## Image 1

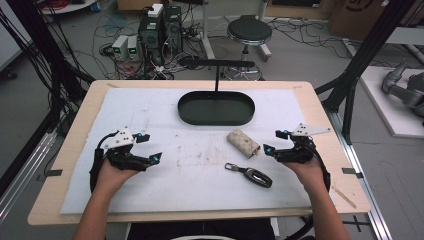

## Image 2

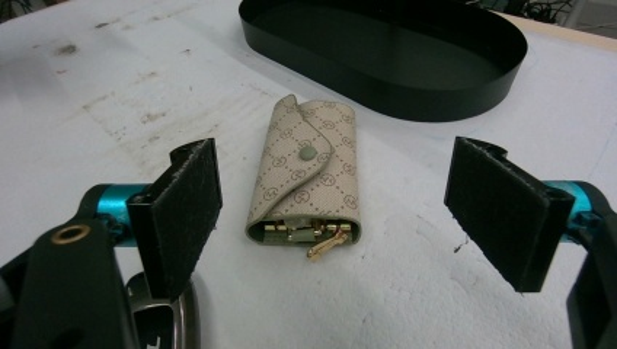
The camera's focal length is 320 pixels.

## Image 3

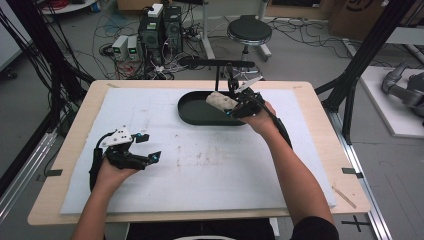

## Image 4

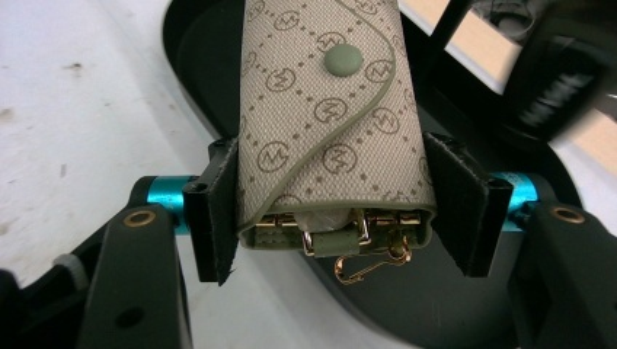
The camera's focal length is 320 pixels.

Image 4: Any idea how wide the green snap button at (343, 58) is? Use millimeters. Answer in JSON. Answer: {"value_mm": 11}
